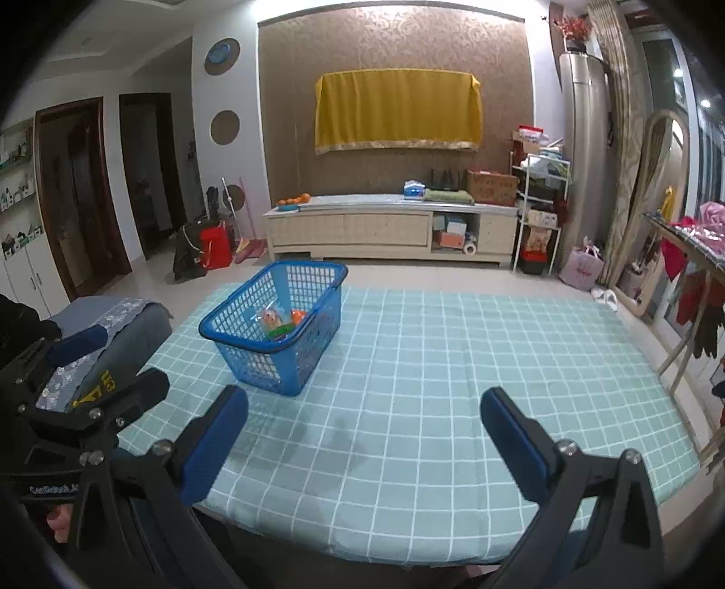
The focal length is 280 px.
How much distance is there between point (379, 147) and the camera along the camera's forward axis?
1.645 m

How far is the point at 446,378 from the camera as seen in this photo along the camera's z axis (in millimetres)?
439

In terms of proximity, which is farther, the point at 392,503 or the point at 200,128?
the point at 200,128

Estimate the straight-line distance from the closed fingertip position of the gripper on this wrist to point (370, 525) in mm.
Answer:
238

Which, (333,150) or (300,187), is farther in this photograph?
(300,187)

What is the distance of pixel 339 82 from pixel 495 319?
1.802m

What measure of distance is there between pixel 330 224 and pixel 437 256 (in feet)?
2.386

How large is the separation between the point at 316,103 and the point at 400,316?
5.680 ft

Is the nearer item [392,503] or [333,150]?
[392,503]

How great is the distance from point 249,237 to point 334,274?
195.5cm

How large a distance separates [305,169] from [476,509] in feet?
7.052

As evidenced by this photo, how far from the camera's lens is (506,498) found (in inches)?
9.83

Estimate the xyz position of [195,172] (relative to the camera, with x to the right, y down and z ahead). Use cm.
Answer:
(-203.9, -162.3, 259.3)

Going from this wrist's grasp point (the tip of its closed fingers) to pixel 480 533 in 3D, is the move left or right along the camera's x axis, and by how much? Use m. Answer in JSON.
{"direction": "right", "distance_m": 0.132}

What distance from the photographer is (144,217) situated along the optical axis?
278.9 centimetres

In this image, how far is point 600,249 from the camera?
1401 mm

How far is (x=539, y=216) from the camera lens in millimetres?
1420

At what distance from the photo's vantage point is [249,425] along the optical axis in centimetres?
36.5

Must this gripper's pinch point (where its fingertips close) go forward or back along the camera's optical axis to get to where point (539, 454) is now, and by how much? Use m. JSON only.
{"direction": "back", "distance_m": 0.066}

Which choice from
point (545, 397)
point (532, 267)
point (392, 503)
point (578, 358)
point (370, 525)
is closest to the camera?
point (370, 525)

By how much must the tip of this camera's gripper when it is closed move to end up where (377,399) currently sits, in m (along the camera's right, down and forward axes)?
(0.018, 0.105, 0.280)

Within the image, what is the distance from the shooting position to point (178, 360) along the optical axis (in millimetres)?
480

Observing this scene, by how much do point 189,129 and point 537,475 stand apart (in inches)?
148.58

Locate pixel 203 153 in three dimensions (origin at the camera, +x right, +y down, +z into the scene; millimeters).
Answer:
(-1360, -1299, 1775)

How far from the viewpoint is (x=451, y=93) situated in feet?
4.435

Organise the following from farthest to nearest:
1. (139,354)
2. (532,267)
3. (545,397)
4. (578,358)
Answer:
1. (532,267)
2. (139,354)
3. (578,358)
4. (545,397)

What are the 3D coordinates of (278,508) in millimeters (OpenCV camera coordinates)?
(-104, 241, 256)
